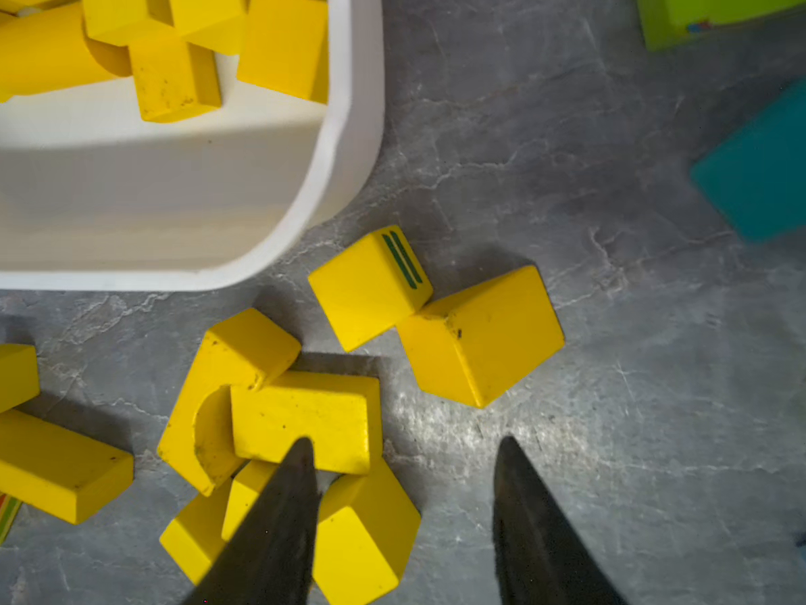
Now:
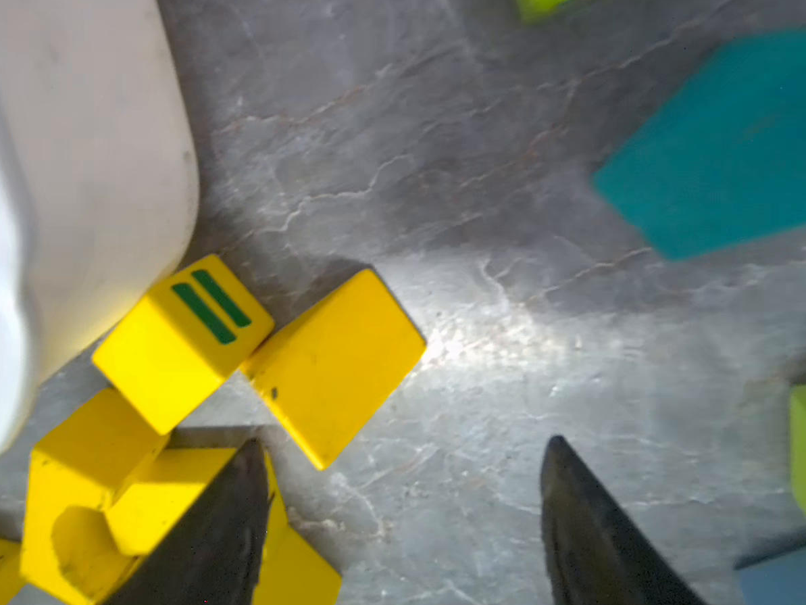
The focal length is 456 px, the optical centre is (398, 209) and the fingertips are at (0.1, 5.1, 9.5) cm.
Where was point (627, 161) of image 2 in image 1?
[720, 156]
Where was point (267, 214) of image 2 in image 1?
[423, 174]
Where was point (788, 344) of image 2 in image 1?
out of view
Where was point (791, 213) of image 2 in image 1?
out of view
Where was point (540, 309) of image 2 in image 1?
[636, 275]
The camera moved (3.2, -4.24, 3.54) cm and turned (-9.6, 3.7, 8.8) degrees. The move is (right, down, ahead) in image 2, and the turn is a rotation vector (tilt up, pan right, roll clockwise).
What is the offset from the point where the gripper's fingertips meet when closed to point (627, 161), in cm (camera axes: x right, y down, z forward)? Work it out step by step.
Same point in image 1: (720, 156)
Lens distortion: small
With the camera's turn undone = (720, 156) rotated by (9.6, -3.7, -8.8) degrees = (673, 33)
Parallax in y = 33 − 161 = -128 px
Pixels from centre = 33 − 209 = -176 px
Depth = (focal length × move down − pixels from centre × move ahead) / parallax = (456 × (-4.24) − (-176) × 3.54) / (-128) = (-1933.44 − (-623.04)) / (-128) = -1310.4 / (-128) = 10.2 cm
Right of the camera = (x − centre x) × depth / focal length = (627 − 398) × 10.2 / 456 = 5.1 cm
Down from the camera = (y − centre y) × depth / focal length = (161 − 209) × 10.2 / 456 = -1.1 cm
Offset = (right, down, depth) − fingertips = (5.1, -1.1, 10.2) − (0.1, 5.1, 9.5) = (5.0, -6.2, 0.7) cm
Between the fingers? no
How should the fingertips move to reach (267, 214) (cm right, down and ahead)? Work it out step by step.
Same point in image 1: (423, 174)
Lens distortion: small
With the camera's turn undone = (423, 174) rotated by (9.6, -3.7, -8.8) degrees = (382, 94)
Parallax in y = 94 − 214 = -120 px
Pixels from centre = 94 − 209 = -115 px
Depth = (focal length × move down − pixels from centre × move ahead) / parallax = (456 × (-4.24) − (-115) × 3.54) / (-120) = (-1933.44 − (-407.1)) / (-120) = -1526.34 / (-120) = 12.7 cm
Right of the camera = (x − centre x) × depth / focal length = (267 − 398) × 12.7 / 456 = -3.6 cm
Down from the camera = (y − centre y) × depth / focal length = (214 − 209) × 12.7 / 456 = 0.1 cm
Offset = (right, down, depth) − fingertips = (-3.6, 0.1, 12.7) − (0.1, 5.1, 9.5) = (-3.7, -5.0, 3.2) cm
Between the fingers? no
